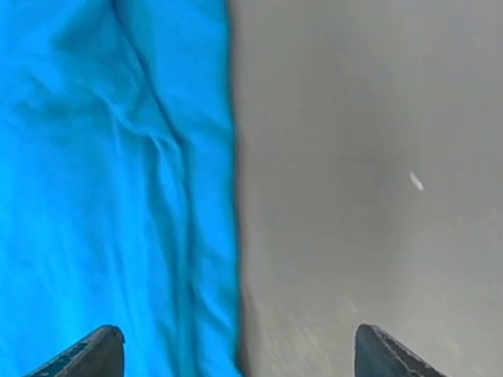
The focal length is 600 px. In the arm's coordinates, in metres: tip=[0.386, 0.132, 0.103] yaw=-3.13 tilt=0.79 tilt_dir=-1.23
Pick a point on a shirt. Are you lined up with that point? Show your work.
Shirt: pixel (54, 190)
Going straight down, the gripper lands at: (311, 281)
Error right in the image ~ -0.098 m
Error up in the image ~ 0.033 m
Image right, in the arm's axes = (cos(yaw), sin(yaw)) = (cos(-3.13), sin(-3.13)) = (-1.000, -0.012)
Image up, in the arm's axes = (-sin(yaw), cos(yaw)) = (0.012, -1.000)
Move = error right * image right + error up * image up = -0.098 * (-1.000, -0.012) + 0.033 * (0.012, -1.000) = (0.098, -0.032) m
New position = tip + move = (0.386, 0.132) + (0.098, -0.032) = (0.484, 0.100) m
Distance to move = sqrt(0.098**2 + (-0.032)**2) = 0.103 m
Lined up (within 0.02 m)? 0.103 >= 0.02, so no
